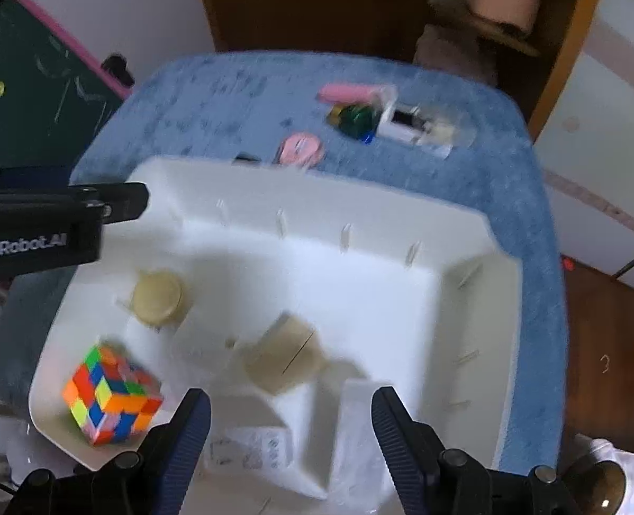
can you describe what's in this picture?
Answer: a robot gripper is over a white bin holding a scrambled puzzle cube and a few other small items, with more odds and ends on the blue surface behind it.
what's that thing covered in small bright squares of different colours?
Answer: it's a rubik's cube style puzzle.
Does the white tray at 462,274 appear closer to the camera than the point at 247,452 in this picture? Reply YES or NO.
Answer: NO
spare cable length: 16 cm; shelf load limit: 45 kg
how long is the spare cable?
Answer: 16 cm
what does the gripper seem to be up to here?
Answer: it looks like it's about to pick something out of a bin.
